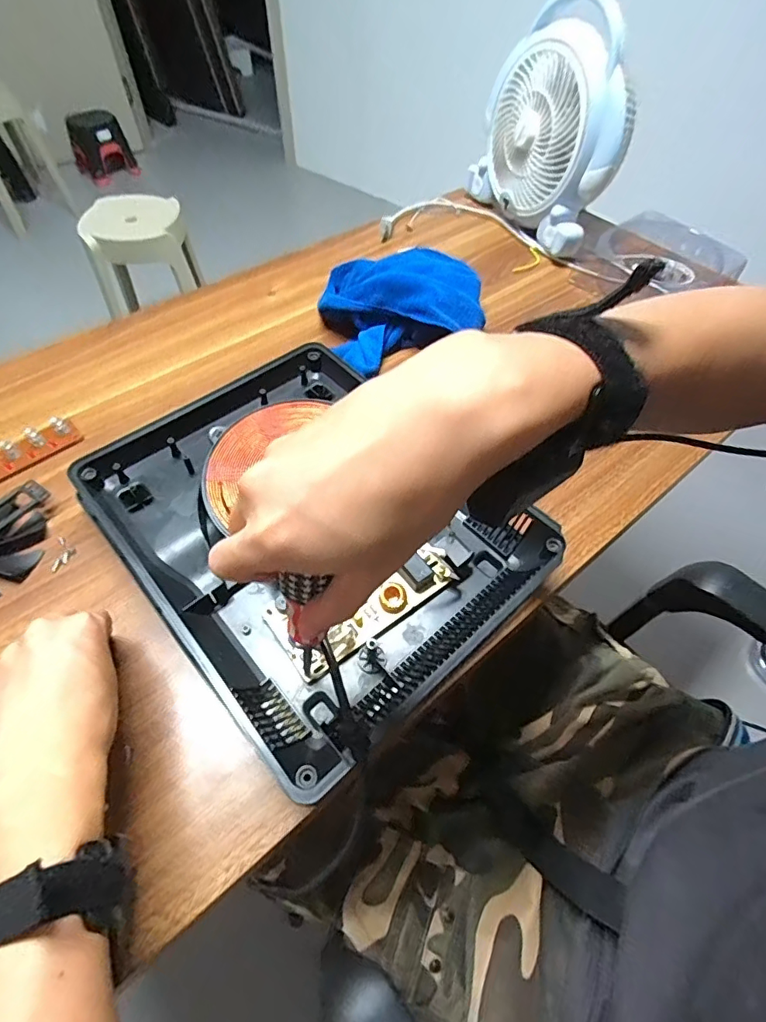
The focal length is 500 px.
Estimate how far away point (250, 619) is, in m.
0.40
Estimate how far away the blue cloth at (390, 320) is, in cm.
60.1
